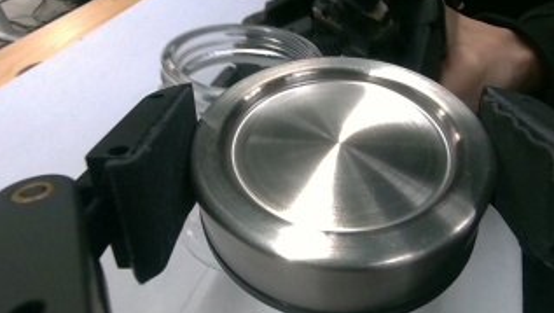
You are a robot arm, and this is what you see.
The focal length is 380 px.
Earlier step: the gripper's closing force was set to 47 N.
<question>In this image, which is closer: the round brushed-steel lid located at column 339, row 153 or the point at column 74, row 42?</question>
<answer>the round brushed-steel lid located at column 339, row 153</answer>
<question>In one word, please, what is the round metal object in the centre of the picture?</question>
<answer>Lid</answer>
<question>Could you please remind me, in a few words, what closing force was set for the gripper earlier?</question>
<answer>It was 47 N.</answer>
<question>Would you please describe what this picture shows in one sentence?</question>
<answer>Black gripper jaws are on either side of a round, shiny metal lid above a white table, with an open clear jar behind it and part of a person's hand or arm at the upper right.</answer>
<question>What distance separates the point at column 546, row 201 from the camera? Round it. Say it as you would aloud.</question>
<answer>seven centimetres</answer>
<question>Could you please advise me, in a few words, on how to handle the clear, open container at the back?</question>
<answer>Gently, as it may break.</answer>
